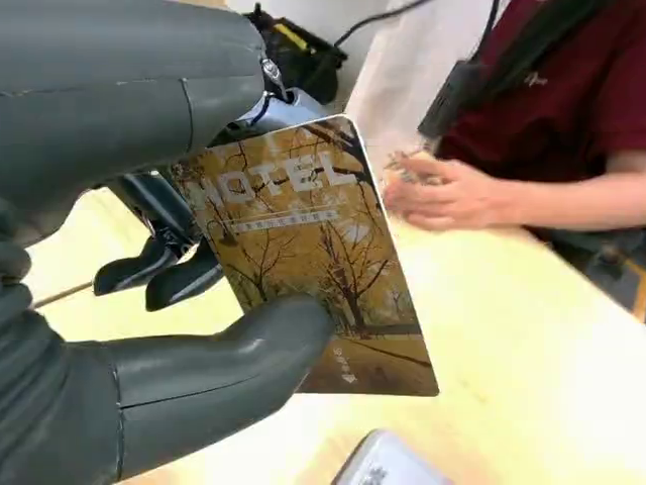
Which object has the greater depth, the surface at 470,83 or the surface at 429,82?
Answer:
The surface at 429,82.
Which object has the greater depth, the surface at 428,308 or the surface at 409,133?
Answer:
The surface at 409,133.
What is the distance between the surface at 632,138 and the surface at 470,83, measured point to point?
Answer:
0.272 meters.
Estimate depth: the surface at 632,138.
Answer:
0.488 meters.
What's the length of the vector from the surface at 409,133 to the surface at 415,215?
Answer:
0.109 meters.
